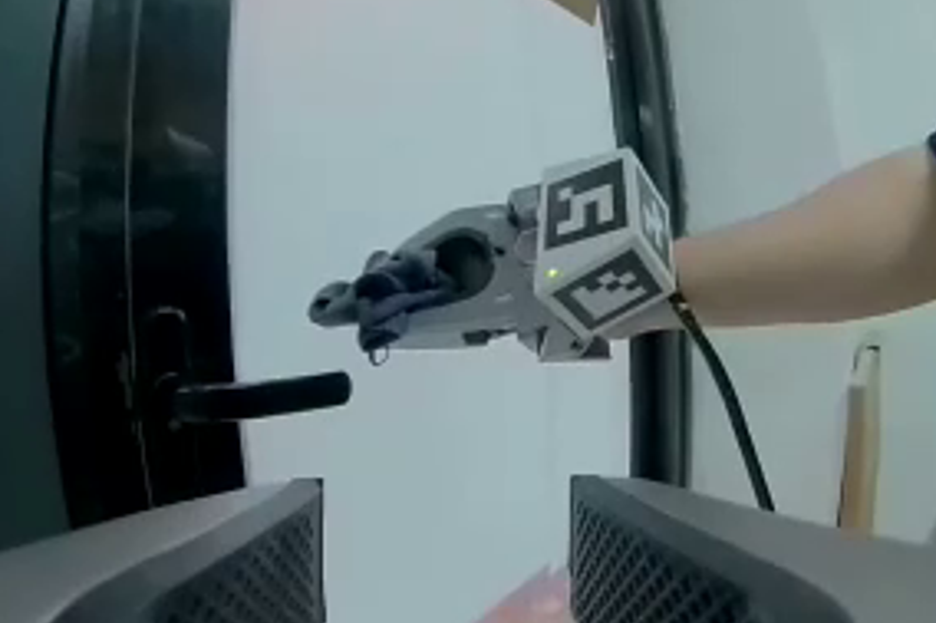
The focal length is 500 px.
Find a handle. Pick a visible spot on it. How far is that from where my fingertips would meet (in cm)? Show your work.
Where the fingertips would meet: at (469, 485), depth ≈ 11.0 cm
Handle: at (242, 397), depth ≈ 28.4 cm
Ahead = object depth - fingertip depth = 28.4 - 11.0 = 17.4 cm
Right of the fingertips ≈ -12.5 cm
Down from the fingertips ≈ 3.1 cm
Total distance = sqrt(ahead^2 + right^2 + down^2) = sqrt(17.4^2 + (-12.5)^2 + 3.1^2) = 21.6 cm
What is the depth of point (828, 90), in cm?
69.6
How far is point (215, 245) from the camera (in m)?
0.33
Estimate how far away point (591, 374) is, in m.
0.73
